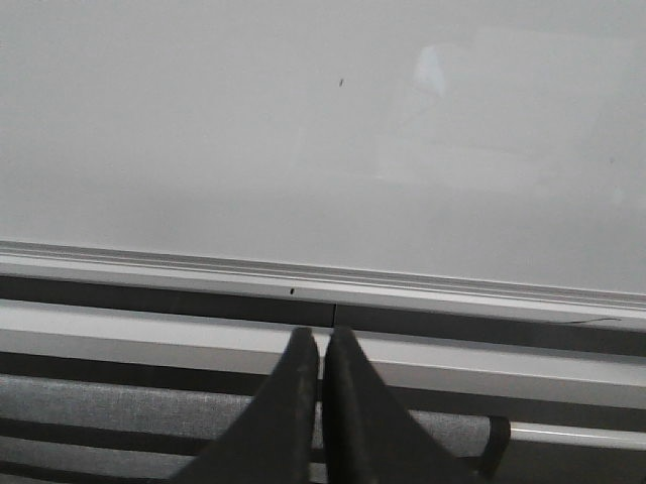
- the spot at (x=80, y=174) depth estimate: 9.9 in
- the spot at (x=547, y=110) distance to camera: 7.9 in
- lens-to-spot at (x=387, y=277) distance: 10.3 in
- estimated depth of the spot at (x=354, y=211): 9.5 in
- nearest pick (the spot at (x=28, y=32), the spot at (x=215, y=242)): the spot at (x=28, y=32)
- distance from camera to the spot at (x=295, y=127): 8.7 in
